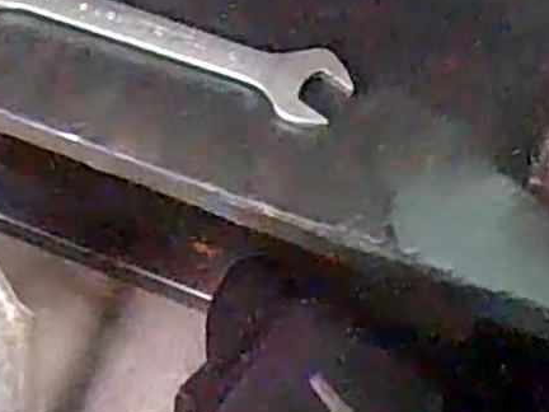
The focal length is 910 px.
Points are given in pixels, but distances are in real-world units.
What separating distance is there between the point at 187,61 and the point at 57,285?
0.55 m

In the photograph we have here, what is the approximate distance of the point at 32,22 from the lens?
385 mm

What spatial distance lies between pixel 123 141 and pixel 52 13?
0.210 feet

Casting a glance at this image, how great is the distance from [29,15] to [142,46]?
1.99 inches

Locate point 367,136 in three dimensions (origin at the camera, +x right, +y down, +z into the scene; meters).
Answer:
(0.038, -0.028, 0.377)

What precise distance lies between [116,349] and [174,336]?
6.1cm

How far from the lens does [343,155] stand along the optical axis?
1.228 ft

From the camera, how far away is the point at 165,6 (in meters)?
0.39

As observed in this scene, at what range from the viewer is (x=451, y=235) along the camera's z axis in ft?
1.19

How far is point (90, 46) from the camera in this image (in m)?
0.38

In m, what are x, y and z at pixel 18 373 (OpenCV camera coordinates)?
(-0.153, 0.100, 0.531)

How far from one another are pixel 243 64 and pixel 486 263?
0.416ft

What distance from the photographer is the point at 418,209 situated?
0.37m

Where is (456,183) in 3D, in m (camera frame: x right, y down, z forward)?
(0.073, -0.009, 0.373)

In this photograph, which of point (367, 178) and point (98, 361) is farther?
point (98, 361)

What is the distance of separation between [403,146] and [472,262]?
55mm

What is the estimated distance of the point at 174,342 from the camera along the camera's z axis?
36.43 inches

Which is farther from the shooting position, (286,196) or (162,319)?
(162,319)

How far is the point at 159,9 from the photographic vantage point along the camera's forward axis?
390 millimetres

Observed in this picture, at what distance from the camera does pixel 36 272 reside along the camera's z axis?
0.88 m

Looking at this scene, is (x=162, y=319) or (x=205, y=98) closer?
(x=205, y=98)
